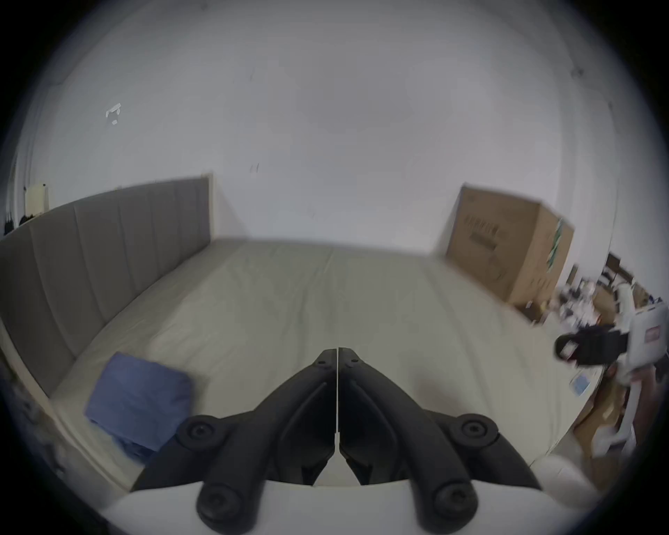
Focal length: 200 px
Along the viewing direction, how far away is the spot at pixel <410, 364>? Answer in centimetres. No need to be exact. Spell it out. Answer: thirty-nine centimetres
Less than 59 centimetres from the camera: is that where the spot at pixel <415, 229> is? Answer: no
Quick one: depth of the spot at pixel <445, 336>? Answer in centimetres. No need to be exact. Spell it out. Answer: forty-nine centimetres
